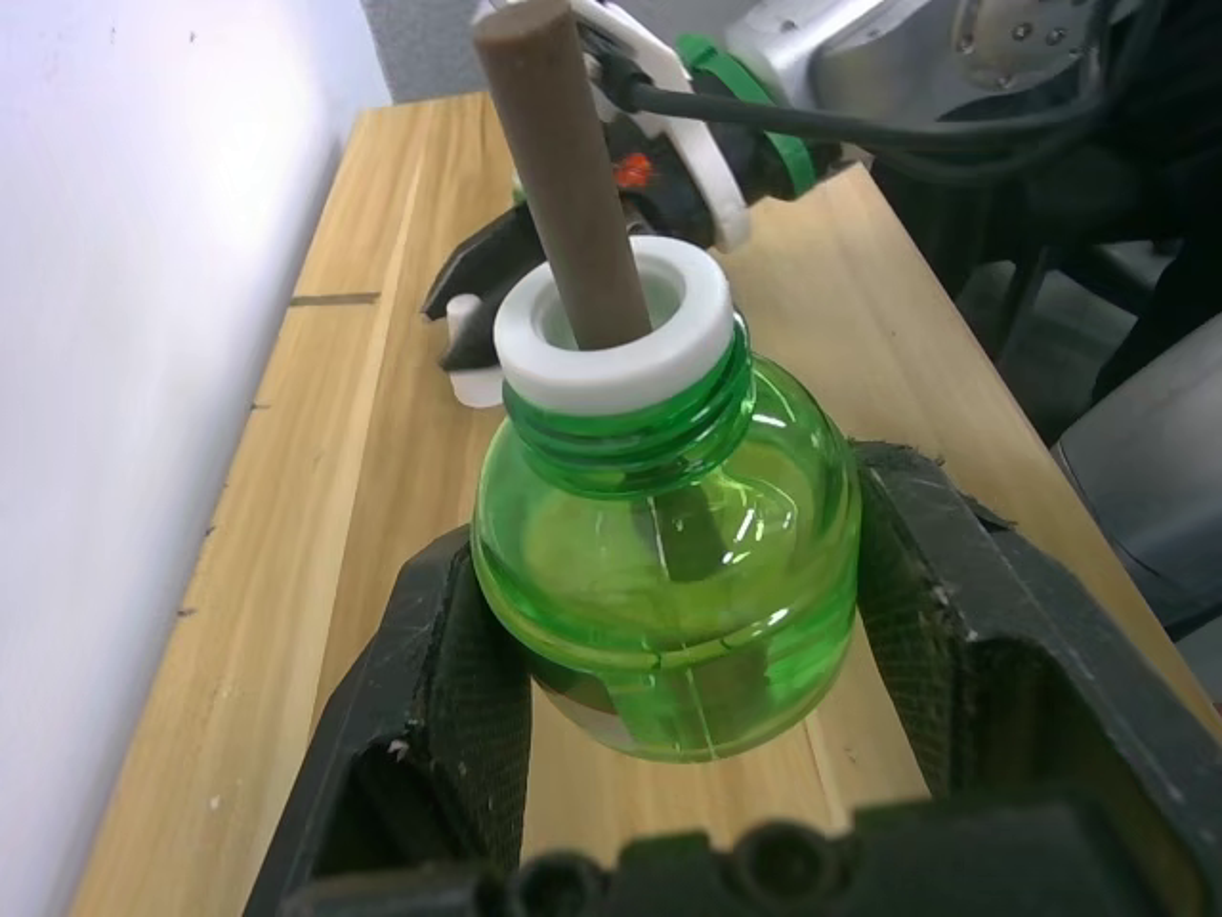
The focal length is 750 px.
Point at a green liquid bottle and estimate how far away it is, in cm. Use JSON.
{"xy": [659, 574], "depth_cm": 7.3}
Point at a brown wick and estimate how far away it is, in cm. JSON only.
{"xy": [566, 172], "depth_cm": 6.3}
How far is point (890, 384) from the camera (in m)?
0.286
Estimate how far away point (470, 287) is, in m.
0.274
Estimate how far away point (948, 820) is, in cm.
5.5
